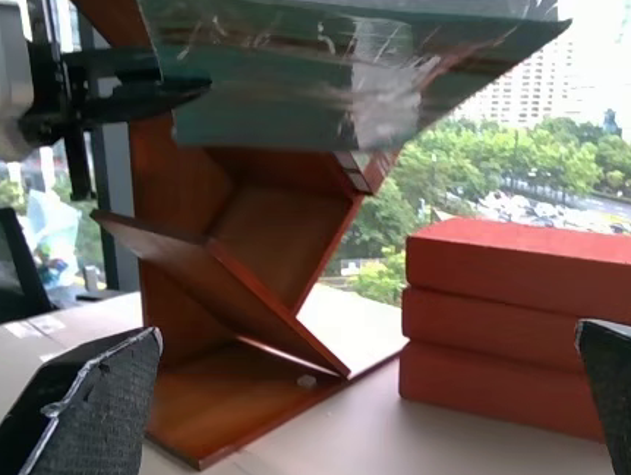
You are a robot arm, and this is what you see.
pixel 246,456 distance from viewpoint:
46 cm
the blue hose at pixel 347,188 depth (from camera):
blue hose not visible
the book at pixel 347,32 depth estimate:
26 cm
